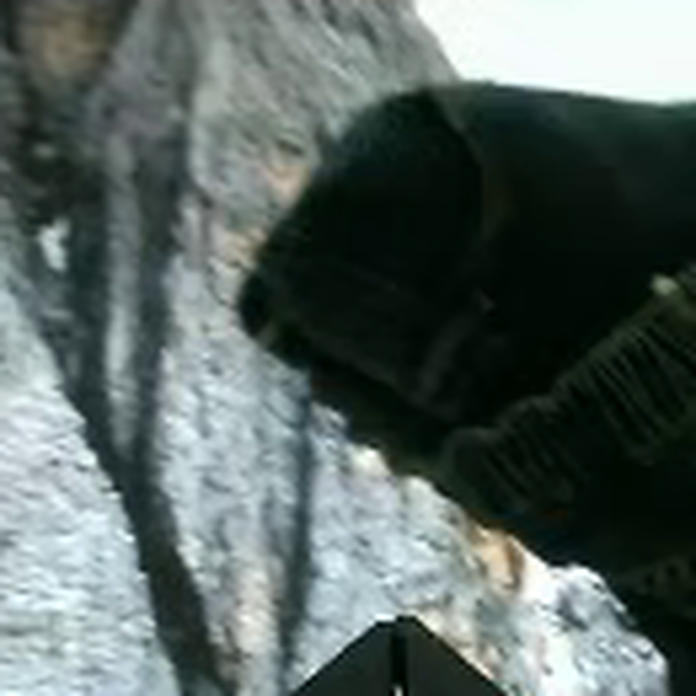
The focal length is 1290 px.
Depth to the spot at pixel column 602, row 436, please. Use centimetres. 45 centimetres
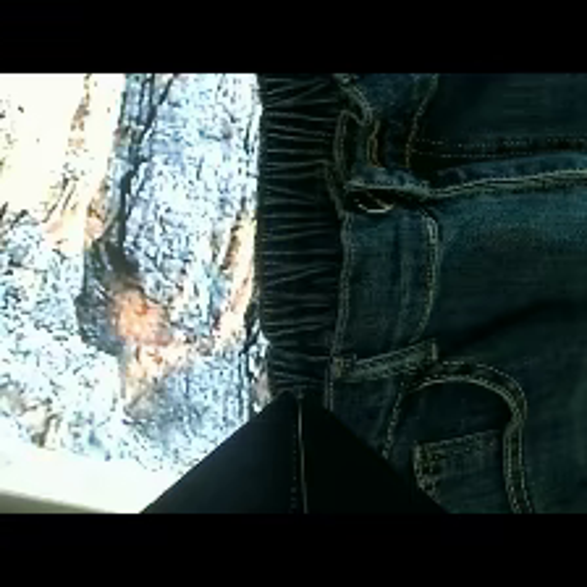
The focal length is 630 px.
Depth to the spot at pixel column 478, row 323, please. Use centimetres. 28 centimetres
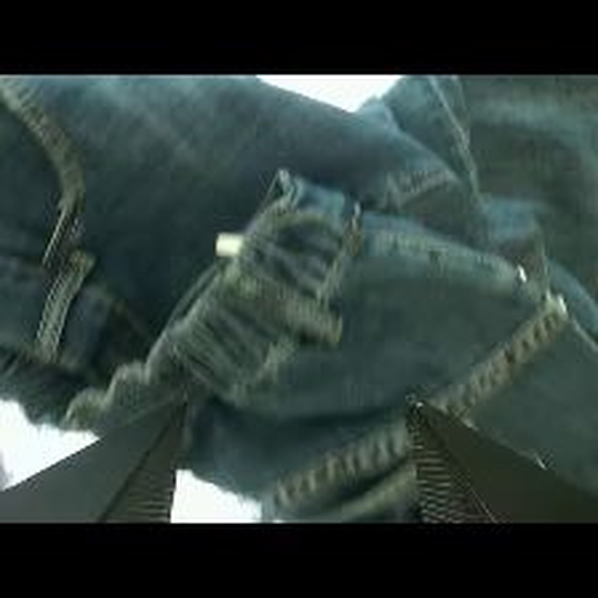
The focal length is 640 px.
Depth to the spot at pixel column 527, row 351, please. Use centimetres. 26 centimetres
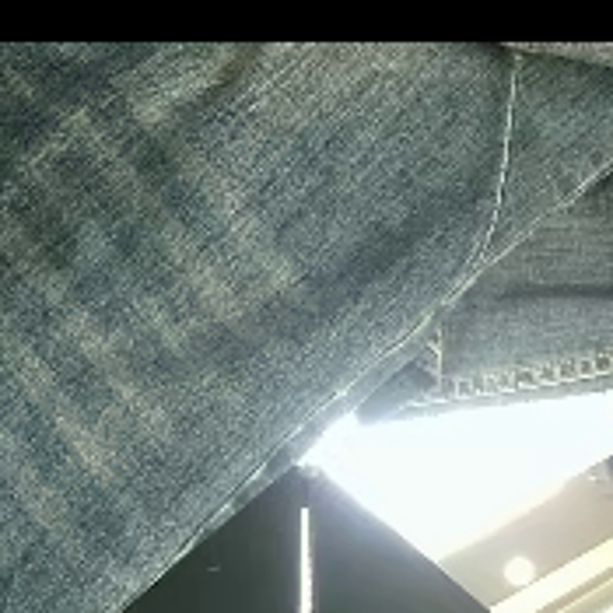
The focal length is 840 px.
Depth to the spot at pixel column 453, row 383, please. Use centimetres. 33 centimetres
